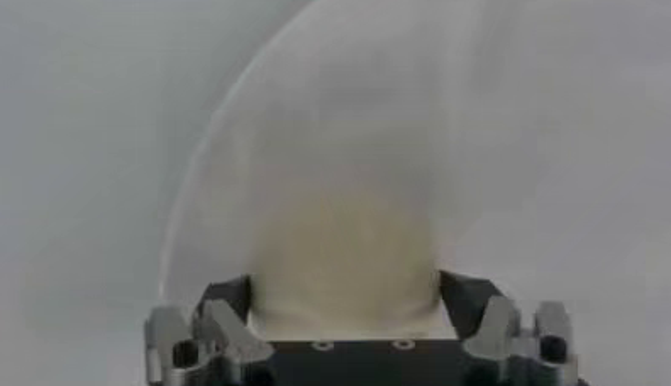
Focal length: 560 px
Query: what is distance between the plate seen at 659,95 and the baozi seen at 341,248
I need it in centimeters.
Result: 15 centimeters.
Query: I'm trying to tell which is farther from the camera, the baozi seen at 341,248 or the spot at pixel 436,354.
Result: The baozi seen at 341,248.
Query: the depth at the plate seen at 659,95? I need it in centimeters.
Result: 23 centimeters.
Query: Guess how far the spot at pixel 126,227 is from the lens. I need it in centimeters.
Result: 24 centimeters.
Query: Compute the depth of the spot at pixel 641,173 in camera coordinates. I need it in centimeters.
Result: 24 centimeters.
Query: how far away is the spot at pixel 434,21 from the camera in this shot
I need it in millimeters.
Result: 216 millimeters.
